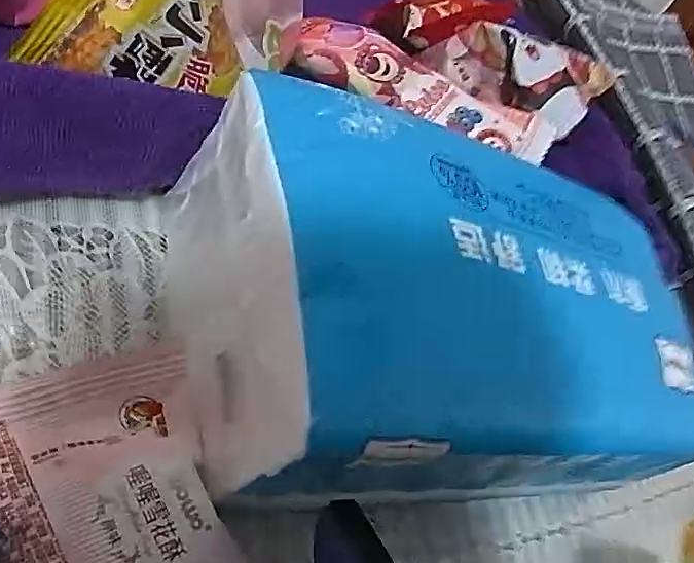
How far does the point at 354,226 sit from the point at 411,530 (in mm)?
87

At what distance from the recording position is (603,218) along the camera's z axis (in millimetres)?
181

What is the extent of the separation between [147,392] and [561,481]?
4.38 inches

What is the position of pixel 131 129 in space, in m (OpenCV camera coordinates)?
(-0.050, -0.038, 0.144)

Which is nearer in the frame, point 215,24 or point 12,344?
point 12,344

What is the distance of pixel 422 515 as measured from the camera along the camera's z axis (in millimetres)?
163

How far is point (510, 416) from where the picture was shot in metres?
0.116

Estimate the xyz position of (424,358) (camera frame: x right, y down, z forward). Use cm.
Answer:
(1.4, 1.3, 10.9)

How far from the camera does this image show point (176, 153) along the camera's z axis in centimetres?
15.5

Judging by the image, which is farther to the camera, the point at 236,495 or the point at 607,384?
the point at 607,384

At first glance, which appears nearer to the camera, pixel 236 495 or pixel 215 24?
pixel 236 495

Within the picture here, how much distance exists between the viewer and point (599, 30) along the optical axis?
44.6 cm

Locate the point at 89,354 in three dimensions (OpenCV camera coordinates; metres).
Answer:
(-0.058, 0.017, 0.135)

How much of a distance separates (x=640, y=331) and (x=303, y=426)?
0.111 meters

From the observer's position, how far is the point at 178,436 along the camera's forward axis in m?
0.124

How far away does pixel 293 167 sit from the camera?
117 millimetres

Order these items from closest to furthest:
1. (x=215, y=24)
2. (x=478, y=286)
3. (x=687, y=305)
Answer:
(x=478, y=286) < (x=215, y=24) < (x=687, y=305)

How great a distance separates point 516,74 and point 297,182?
153 millimetres

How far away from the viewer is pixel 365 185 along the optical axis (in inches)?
4.83

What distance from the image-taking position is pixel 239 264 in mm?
123

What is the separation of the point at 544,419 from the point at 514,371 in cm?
1.2

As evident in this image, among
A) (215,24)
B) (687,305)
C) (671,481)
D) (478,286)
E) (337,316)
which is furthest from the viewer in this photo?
(687,305)

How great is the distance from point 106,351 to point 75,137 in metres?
0.052
